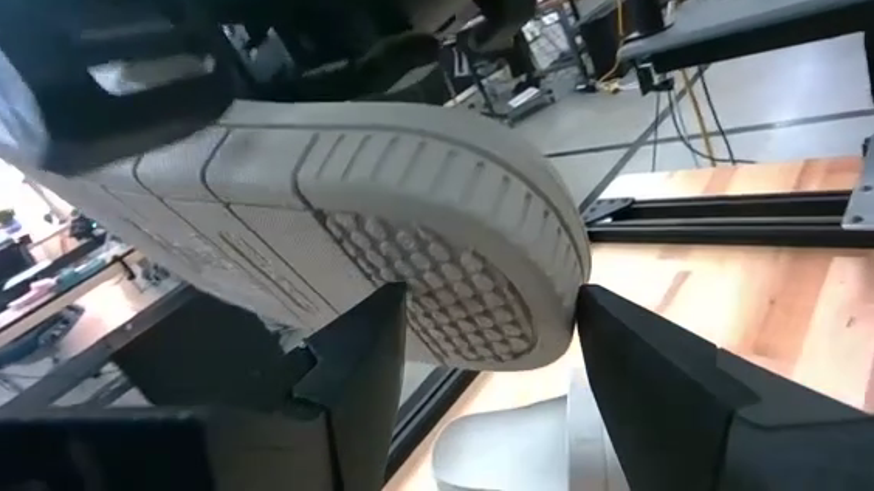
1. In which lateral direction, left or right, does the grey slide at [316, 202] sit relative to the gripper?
left
